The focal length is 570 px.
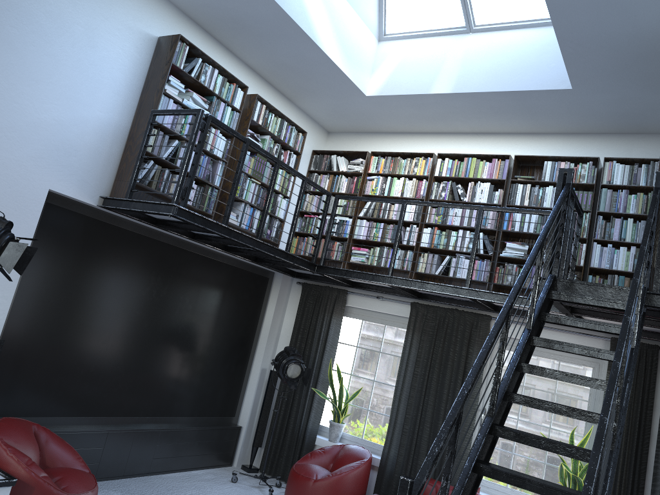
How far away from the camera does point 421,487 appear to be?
2161 millimetres

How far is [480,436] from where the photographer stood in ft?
9.32

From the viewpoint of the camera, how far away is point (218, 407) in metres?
6.79

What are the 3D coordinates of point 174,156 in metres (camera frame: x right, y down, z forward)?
(-1.47, -0.64, 5.43)

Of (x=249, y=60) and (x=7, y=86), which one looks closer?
(x=7, y=86)

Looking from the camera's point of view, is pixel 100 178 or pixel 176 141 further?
pixel 176 141

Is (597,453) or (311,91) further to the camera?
(311,91)

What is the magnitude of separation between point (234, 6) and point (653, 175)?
433cm

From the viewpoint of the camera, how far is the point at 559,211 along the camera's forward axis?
13.0 ft

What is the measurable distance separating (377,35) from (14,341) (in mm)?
4850

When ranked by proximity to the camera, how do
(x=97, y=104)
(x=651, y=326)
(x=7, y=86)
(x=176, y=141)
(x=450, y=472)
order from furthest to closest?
(x=176, y=141) > (x=97, y=104) > (x=651, y=326) > (x=7, y=86) > (x=450, y=472)

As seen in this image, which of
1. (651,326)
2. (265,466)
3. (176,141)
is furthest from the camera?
(265,466)

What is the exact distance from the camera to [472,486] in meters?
2.77

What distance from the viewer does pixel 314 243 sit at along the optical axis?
731cm

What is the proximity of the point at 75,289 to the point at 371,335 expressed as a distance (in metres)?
3.48

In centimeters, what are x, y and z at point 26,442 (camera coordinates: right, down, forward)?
(-212, 152, 399)

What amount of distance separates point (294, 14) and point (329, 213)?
8.87 ft

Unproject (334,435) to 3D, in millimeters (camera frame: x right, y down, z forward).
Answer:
(49, 2461, 6669)

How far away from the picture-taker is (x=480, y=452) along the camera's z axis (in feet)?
9.30

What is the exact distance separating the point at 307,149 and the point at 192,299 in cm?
259

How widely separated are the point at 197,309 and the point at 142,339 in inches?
30.1

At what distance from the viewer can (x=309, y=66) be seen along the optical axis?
6.16m

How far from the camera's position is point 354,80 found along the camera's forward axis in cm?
632
